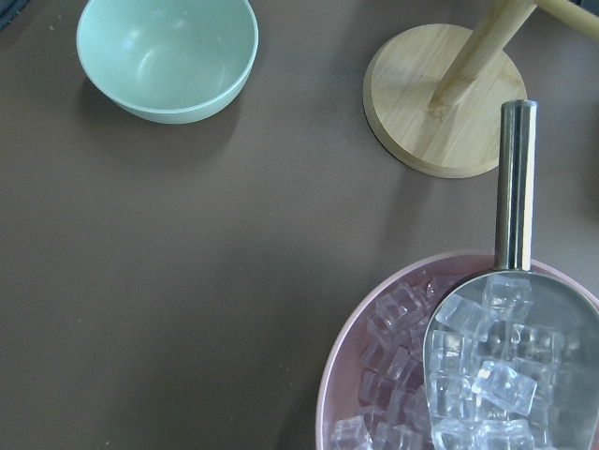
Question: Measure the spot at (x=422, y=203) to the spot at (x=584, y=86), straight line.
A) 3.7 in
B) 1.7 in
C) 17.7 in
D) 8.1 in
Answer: D

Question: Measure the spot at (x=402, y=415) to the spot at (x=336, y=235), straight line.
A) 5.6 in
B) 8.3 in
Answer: A

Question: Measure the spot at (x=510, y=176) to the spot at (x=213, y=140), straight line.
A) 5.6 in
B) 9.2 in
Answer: B

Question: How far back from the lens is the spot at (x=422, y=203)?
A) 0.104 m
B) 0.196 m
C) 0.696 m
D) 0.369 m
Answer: D

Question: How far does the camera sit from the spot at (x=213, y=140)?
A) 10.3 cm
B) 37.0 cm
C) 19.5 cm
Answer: B

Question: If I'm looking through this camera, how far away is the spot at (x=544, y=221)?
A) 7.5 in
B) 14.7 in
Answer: B

